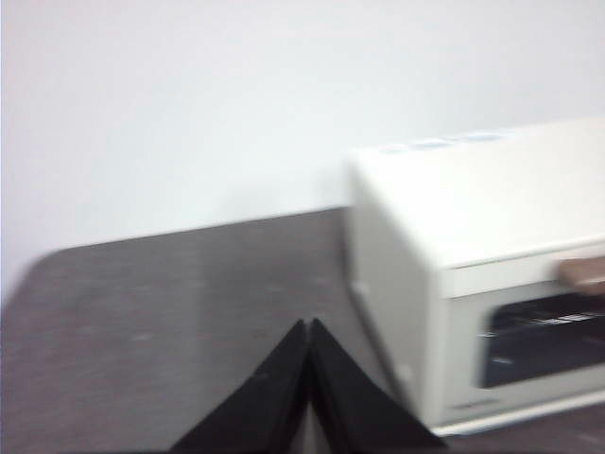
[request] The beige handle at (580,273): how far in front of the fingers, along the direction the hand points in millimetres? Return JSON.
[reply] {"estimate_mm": 137}
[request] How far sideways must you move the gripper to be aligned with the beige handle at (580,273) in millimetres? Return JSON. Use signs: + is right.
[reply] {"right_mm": 168}
